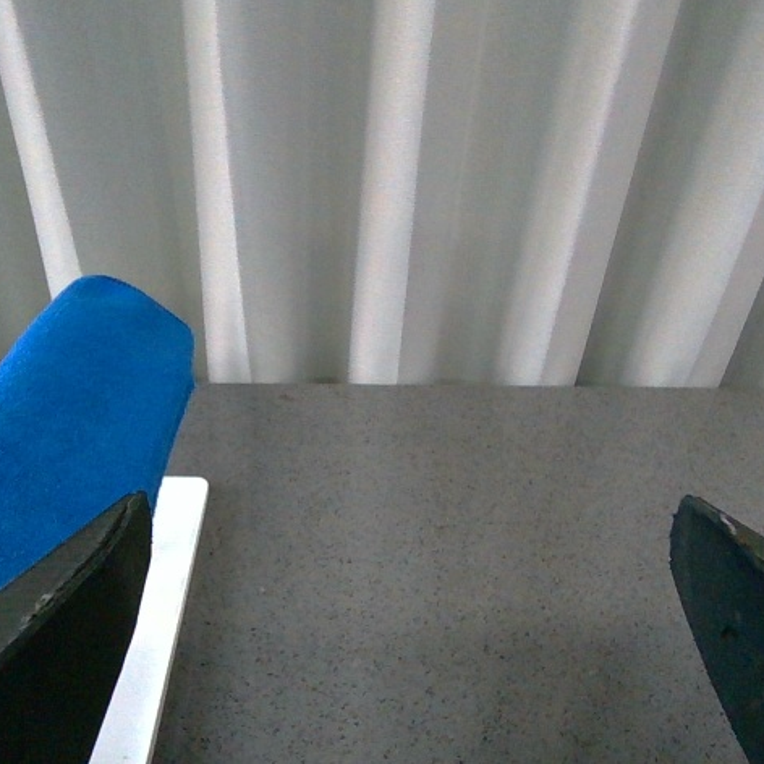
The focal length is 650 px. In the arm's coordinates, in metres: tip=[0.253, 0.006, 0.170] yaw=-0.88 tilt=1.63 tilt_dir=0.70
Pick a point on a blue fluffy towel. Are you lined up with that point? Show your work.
Blue fluffy towel: at (70, 428)
Spot straight below the gripper: below the picture
Offset right in the picture ≈ -0.145 m
Offset up in the picture ≈ 0.199 m
Picture right, in the arm's axes = (cos(yaw), sin(yaw)) = (cos(-0.88), sin(-0.88)) = (0.637, -0.771)
Picture up, in the arm's axes = (-sin(yaw), cos(yaw)) = (0.771, 0.637)
Move = offset right * picture right + offset up * picture up = -0.145 * (0.637, -0.771) + 0.199 * (0.771, 0.637) = (0.061, 0.239) m
New position = tip + move = (0.253, 0.006) + (0.061, 0.239) = (0.314, 0.245) m
Distance to move = sqrt(0.061^2 + 0.239^2) = 0.247 m
Lined up (within 0.02 m)? 0.247 >= 0.02, so no
